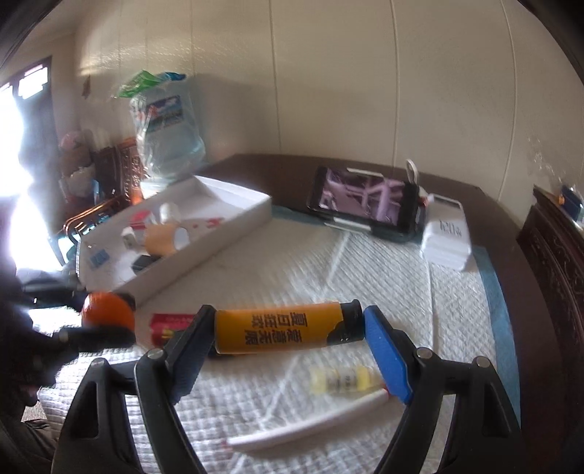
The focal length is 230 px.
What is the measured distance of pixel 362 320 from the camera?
11.0 cm

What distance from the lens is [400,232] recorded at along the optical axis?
272 mm

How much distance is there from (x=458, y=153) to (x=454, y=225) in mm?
433

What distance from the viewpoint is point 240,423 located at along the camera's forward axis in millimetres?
125

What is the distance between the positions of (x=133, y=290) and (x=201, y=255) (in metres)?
0.099

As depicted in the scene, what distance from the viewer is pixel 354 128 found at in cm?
59.5

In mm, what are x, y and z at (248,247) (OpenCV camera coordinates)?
(-56, 1, 304)

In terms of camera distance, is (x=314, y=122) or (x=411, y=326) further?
(x=314, y=122)

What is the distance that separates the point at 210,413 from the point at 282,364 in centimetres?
7.4

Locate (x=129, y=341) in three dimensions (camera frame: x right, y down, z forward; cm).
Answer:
(-9.8, 5.8, 10.2)

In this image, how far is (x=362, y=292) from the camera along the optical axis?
0.734 feet

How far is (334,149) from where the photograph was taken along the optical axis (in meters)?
0.664

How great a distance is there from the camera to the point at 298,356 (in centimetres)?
17.3

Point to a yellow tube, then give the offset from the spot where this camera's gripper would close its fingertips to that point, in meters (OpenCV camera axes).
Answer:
[279, 332], offset (-0.006, 0.006, -0.023)

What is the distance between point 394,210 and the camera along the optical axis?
27.5 centimetres

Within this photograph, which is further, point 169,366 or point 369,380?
point 369,380

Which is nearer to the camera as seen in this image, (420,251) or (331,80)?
(420,251)

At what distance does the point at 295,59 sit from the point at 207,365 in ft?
2.584
